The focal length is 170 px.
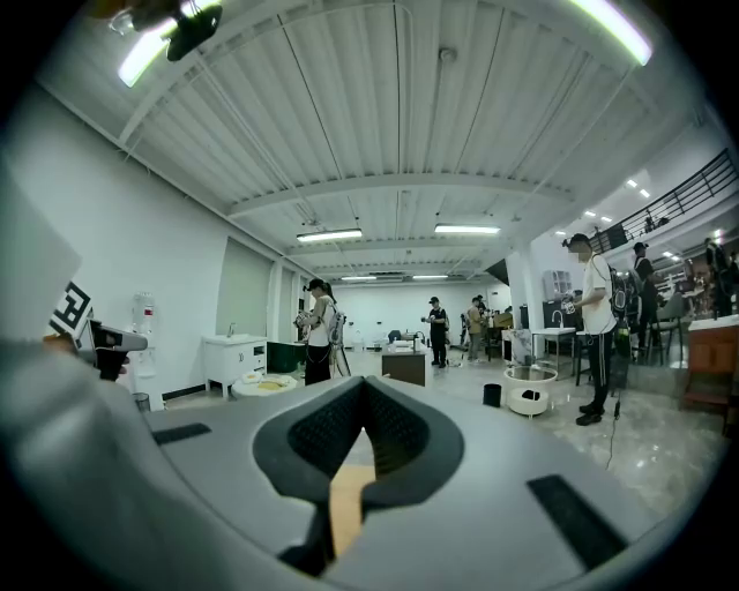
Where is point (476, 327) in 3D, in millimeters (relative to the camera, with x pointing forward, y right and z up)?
(3824, 2701, -898)

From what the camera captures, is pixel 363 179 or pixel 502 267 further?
pixel 502 267

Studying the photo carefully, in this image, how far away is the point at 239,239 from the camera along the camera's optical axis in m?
2.807

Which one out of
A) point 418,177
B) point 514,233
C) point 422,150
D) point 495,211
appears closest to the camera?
point 422,150

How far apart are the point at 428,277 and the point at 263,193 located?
4712 mm

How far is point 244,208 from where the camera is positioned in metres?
2.215

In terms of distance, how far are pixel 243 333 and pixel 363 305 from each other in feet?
11.187

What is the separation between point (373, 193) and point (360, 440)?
117.29 inches

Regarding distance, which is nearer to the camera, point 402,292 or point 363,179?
point 363,179

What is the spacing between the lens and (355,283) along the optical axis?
5.576 m

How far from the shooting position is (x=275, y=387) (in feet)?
6.310

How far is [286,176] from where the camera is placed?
1.876 metres

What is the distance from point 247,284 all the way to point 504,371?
18.290 ft

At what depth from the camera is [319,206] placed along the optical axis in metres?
2.587

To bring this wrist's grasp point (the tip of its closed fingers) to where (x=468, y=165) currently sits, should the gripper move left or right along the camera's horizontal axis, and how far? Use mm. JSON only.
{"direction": "right", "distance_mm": 1262}

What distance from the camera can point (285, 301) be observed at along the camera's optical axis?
467.6cm

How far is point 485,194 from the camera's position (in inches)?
84.55

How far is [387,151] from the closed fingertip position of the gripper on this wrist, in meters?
2.216

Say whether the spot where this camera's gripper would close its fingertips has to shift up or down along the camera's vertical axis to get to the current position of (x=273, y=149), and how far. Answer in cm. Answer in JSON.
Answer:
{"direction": "up", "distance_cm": 161.5}

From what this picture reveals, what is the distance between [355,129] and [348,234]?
167.2 centimetres

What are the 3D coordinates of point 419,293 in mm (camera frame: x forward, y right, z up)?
(5340, 1680, -96)

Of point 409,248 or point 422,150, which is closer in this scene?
point 422,150

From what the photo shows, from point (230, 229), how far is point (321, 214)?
1.679 meters

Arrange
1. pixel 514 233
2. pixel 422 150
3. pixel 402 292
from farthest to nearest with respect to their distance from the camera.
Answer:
1. pixel 402 292
2. pixel 514 233
3. pixel 422 150

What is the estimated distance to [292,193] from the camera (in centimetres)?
210.9

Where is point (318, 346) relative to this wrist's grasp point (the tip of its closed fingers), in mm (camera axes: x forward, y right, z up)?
(1681, -508, -550)

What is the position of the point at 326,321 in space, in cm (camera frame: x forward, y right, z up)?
(183.9, -43.1, -33.2)
